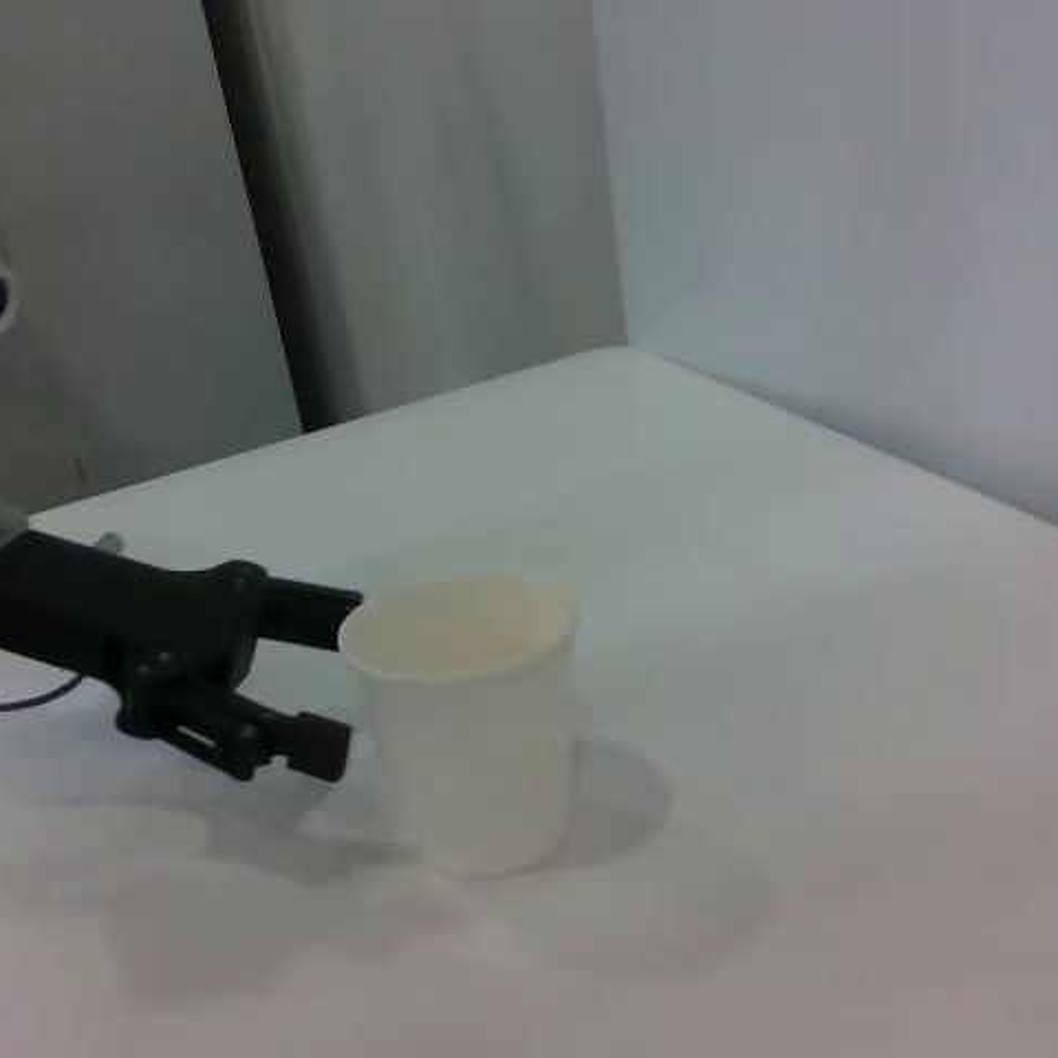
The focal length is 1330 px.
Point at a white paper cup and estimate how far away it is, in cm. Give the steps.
Location: (463, 765)
Edge pixels: (458, 580), (458, 873)
Apparent size = 873 - 580 = 293 px
Real size ≈ 9.6 cm
Distance from the camera = focal length × real size / apparent size = 1330 × 9.6 / 293 = 43.6 cm
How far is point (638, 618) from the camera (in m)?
0.574
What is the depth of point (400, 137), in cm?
152.6
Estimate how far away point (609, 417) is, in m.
0.790
